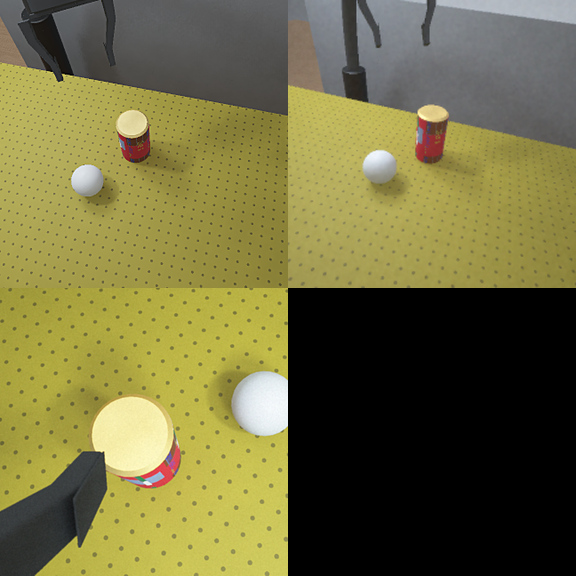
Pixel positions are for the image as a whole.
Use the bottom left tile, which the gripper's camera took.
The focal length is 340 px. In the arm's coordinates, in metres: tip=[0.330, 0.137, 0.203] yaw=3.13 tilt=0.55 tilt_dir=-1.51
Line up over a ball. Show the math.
Ball: at (264, 403)
Where the gripper would land: (203, 499)
Error right in the image ≈ 0.058 m
Error up in the image ≈ 0.086 m
Image right, in the arm's axes = (cos(yaw), sin(yaw)) = (cos(3.13), sin(3.13)) = (-1.000, 0.012)
Image up, in the arm's axes = (-sin(yaw), cos(yaw)) = (-0.012, -1.000)
Move = error right * image right + error up * image up = 0.058 * (-1.000, 0.012) + 0.086 * (-0.012, -1.000) = (-0.059, -0.085) m
Goal = tip + move = (0.330, 0.137) + (-0.059, -0.085) = (0.271, 0.052) m
Length of the move = sqrt((-0.059)^2 + (-0.085)^2) = 0.103 m
Lined up before moving (within 0.02 m)? 0.103 >= 0.02, so no
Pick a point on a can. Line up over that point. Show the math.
Can: at (136, 440)
Where the gripper would land: (203, 499)
Error right in the image ≈ -0.051 m
Error up in the image ≈ 0.038 m
Image right, in the arm's axes = (cos(yaw), sin(yaw)) = (cos(3.13), sin(3.13)) = (-1.000, 0.012)
Image up, in the arm's axes = (-sin(yaw), cos(yaw)) = (-0.012, -1.000)
Move = error right * image right + error up * image up = -0.051 * (-1.000, 0.012) + 0.038 * (-0.012, -1.000) = (0.051, -0.039) m
Goal = tip + move = (0.330, 0.137) + (0.051, -0.039) = (0.381, 0.098) m
Length of the move = sqrt(0.051^2 + (-0.039)^2) = 0.064 m
Lined up before moving (within 0.02 m)? 0.064 >= 0.02, so no
